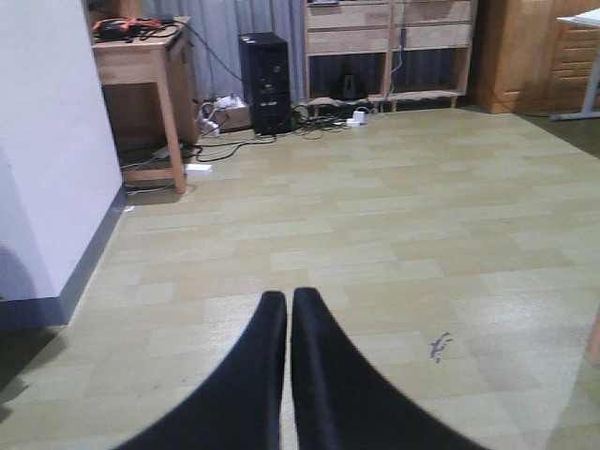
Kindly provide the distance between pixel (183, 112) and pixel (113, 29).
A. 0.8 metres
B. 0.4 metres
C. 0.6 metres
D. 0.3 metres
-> A.
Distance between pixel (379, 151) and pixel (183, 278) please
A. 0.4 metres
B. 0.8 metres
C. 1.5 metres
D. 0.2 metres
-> C.
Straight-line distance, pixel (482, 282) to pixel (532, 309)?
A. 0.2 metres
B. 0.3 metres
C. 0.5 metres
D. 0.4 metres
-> A.
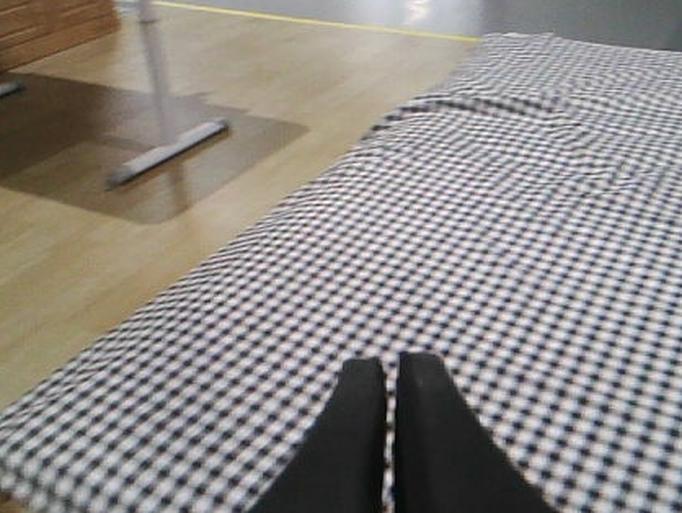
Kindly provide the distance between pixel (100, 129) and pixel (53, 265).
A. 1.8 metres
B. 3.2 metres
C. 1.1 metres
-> C.
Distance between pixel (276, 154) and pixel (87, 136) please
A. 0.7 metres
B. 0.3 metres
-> A.
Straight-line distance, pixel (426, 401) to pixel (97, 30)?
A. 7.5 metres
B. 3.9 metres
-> B.
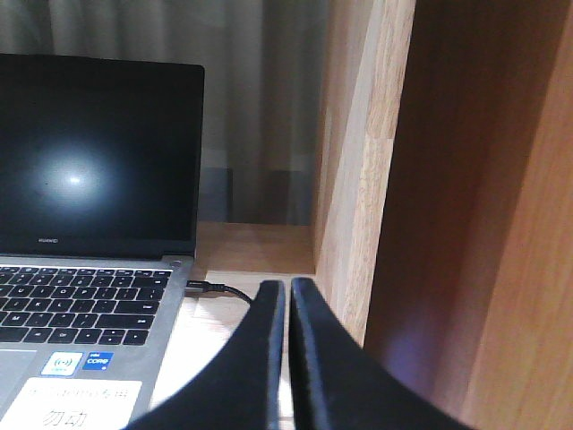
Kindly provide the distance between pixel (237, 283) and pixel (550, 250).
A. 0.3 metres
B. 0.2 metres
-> A.
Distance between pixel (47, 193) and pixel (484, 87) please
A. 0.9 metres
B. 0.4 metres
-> B.
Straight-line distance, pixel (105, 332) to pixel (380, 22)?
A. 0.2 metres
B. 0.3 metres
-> B.
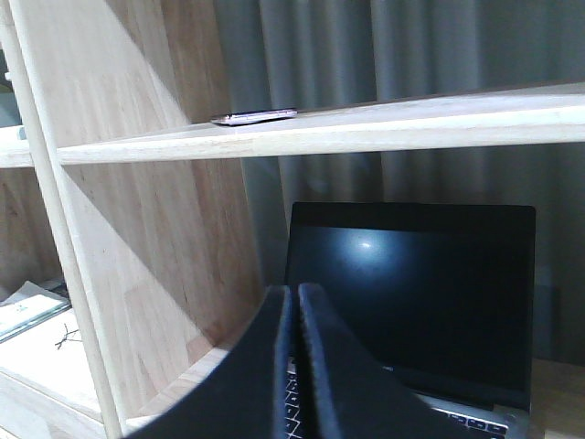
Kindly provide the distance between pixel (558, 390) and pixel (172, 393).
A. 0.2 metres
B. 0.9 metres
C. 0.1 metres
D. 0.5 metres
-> D.
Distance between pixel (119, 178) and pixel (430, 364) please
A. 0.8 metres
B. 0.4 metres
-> B.
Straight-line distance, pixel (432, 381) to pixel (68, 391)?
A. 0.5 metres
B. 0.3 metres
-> A.
